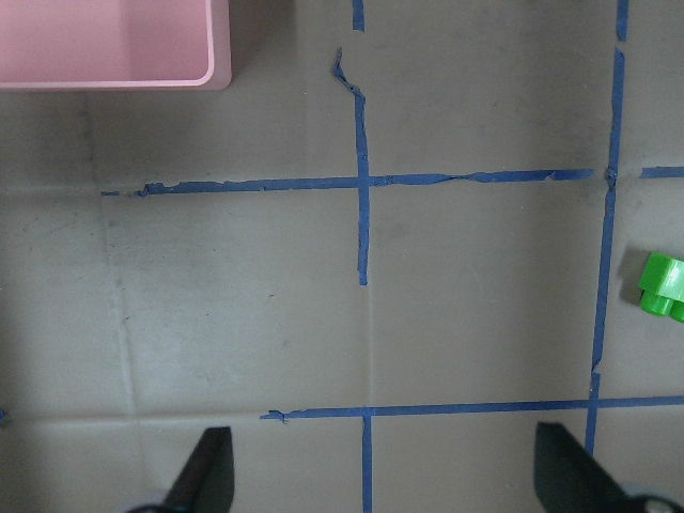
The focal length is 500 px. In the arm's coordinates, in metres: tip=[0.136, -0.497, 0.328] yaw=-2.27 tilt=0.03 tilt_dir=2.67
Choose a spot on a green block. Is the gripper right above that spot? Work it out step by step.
Green block: pixel (661, 282)
Spot straight below the gripper: (354, 267)
Offset right in the image ≈ 0.286 m
Offset up in the image ≈ -0.015 m
Image right, in the arm's axes = (cos(yaw), sin(yaw)) = (cos(-2.27), sin(-2.27)) = (-0.644, -0.765)
Image up, in the arm's axes = (-sin(yaw), cos(yaw)) = (0.765, -0.644)
Move = offset right × image right + offset up × image up = 0.286 × (-0.644, -0.765) + (-0.015) × (0.765, -0.644) = (-0.196, -0.209) m
Goal = tip + move = (0.136, -0.497) + (-0.196, -0.209) = (-0.060, -0.706) m
Distance to move = √((-0.196)² + (-0.209)²) = 0.287 m
Lined up (within 0.02 m)? 0.287 ≥ 0.02, so no
